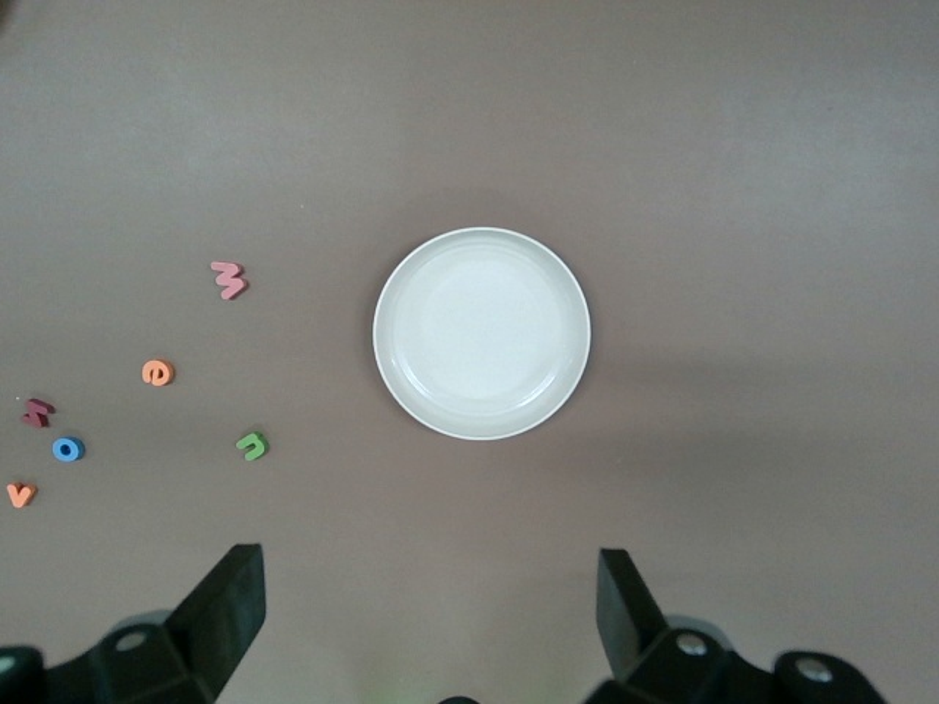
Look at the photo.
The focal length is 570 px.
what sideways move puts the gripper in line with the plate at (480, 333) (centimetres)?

Maybe 2.1 cm to the right.

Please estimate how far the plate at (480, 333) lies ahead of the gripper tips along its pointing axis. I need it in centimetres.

38.2 cm or so.

